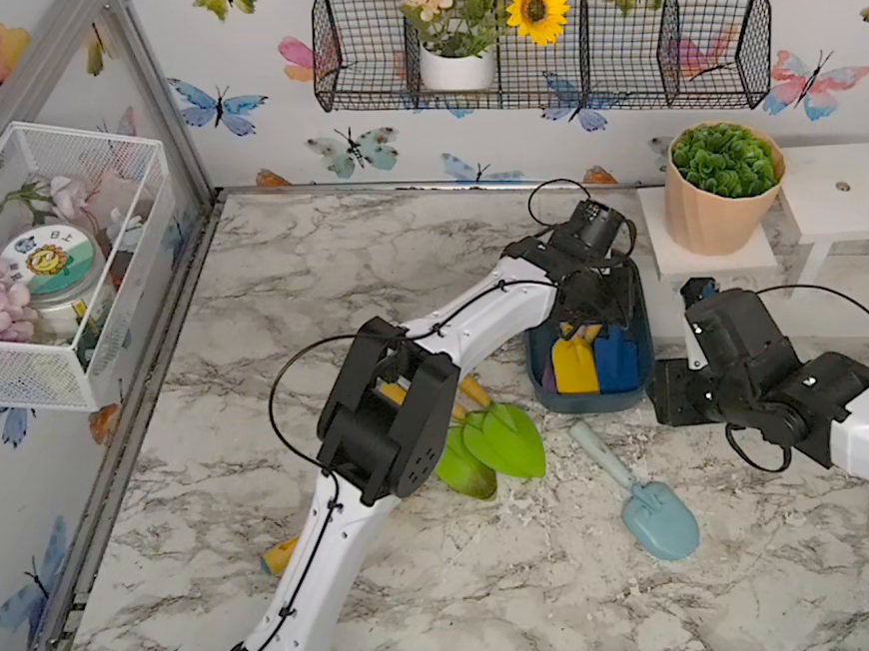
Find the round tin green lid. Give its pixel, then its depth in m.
(61, 267), 0.664 m
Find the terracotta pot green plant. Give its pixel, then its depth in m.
(724, 178), 0.852 m
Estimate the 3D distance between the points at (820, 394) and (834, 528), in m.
0.394
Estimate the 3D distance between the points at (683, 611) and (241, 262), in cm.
78.6
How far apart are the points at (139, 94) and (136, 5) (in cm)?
12.7
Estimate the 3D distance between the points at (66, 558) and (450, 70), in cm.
75.9
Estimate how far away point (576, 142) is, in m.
1.166
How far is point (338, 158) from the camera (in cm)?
123.1
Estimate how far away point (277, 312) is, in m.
1.087
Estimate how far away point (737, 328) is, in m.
0.634
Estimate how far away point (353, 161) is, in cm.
124.2
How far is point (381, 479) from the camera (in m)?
0.605
